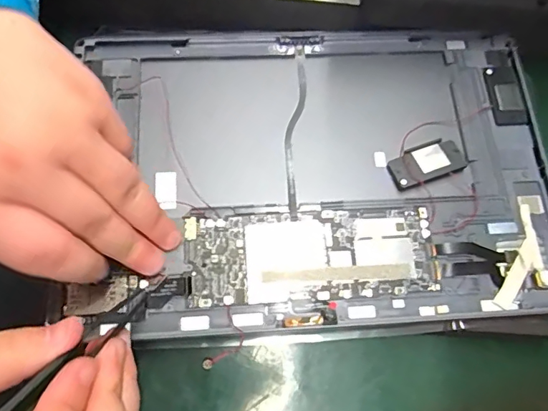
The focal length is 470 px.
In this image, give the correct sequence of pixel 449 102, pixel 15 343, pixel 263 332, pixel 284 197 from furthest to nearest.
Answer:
pixel 449 102 > pixel 284 197 > pixel 263 332 > pixel 15 343

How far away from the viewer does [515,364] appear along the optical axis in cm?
25.0

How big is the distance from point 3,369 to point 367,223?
0.17 meters

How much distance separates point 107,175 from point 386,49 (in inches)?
7.01

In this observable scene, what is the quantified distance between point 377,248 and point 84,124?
14.7cm

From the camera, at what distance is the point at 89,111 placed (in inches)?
7.03

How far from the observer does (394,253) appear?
0.780 ft

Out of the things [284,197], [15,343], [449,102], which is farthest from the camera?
[449,102]

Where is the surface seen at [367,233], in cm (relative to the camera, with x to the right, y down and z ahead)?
(4.7, 1.4, 24.0)

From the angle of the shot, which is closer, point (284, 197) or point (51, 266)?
point (51, 266)

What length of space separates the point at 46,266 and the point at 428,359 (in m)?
0.19

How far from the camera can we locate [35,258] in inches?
6.77

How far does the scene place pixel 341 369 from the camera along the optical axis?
24.0cm

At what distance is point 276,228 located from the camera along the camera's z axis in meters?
0.24

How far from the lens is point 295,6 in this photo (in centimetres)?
27.4

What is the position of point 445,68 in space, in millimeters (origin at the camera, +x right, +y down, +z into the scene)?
(101, -81, 277)

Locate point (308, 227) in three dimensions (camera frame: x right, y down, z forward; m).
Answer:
(0.018, 0.011, 0.241)

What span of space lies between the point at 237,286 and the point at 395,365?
0.09 m

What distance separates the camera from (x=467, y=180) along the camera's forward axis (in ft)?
0.84

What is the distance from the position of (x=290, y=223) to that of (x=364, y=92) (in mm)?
93

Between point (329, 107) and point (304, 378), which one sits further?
point (329, 107)

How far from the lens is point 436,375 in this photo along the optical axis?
24.2 cm

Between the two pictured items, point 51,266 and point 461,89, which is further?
point 461,89
